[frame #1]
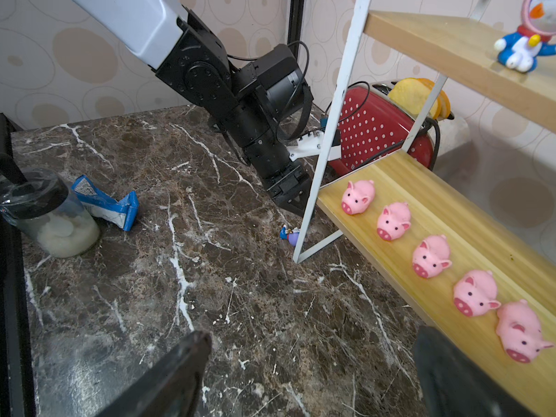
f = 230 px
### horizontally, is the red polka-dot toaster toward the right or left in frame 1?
right

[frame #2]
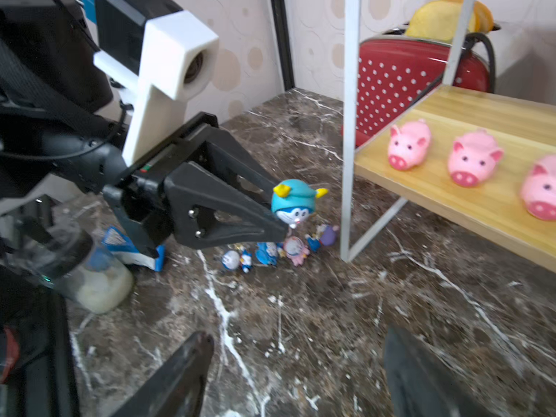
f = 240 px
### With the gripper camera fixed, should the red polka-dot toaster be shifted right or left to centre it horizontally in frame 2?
left

